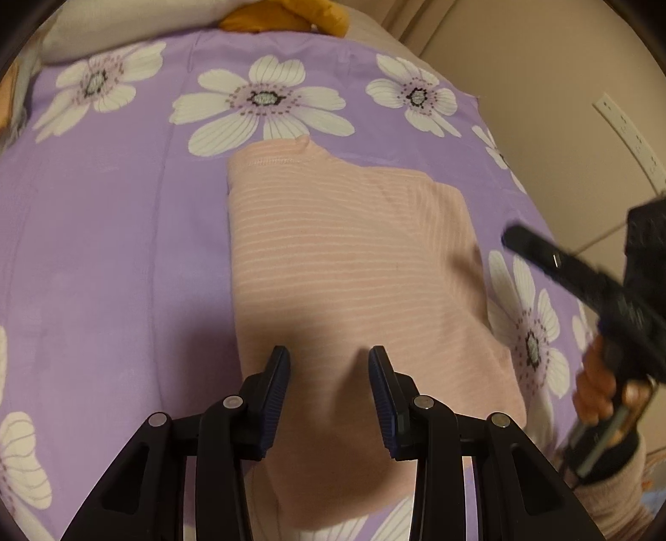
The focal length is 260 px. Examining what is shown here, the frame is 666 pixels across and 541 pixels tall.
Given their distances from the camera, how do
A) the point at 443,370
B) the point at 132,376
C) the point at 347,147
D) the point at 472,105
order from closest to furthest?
1. the point at 132,376
2. the point at 443,370
3. the point at 347,147
4. the point at 472,105

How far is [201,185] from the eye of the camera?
0.188 meters

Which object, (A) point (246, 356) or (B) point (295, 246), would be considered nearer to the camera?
(A) point (246, 356)

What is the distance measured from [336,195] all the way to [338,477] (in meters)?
0.172

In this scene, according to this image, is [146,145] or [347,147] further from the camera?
[347,147]

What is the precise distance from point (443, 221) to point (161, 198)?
236mm

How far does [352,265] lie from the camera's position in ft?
0.502

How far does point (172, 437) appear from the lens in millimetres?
58

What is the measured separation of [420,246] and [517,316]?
177mm

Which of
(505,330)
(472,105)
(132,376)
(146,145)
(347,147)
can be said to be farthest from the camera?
(472,105)

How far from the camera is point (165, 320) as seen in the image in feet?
0.441

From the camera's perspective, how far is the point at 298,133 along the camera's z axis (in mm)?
261

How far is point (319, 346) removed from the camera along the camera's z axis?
128mm

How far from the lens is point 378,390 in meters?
0.092

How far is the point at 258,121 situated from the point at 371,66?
0.274 meters

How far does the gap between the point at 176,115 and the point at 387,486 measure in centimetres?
37.8

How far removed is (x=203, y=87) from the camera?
258 millimetres

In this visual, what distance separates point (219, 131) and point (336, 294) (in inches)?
8.47

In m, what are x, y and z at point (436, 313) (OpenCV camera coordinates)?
(0.069, 0.028, 0.163)

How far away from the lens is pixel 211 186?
0.191 m

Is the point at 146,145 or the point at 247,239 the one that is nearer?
the point at 247,239

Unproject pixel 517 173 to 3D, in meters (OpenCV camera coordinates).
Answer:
(0.576, -0.316, 0.637)

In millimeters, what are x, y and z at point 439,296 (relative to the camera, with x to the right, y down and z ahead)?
(74, 18, 172)
